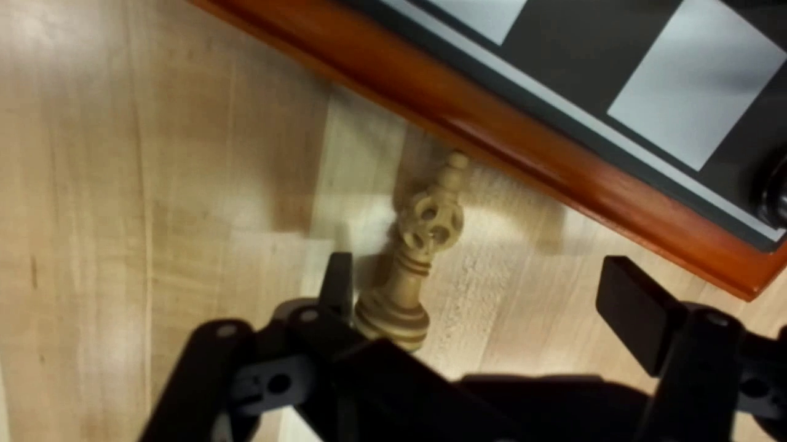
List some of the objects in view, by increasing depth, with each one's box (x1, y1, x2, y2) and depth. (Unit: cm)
chessboard: [343, 0, 787, 252]; 13.2 cm
wooden chess piece: [354, 151, 469, 351]; 14.2 cm

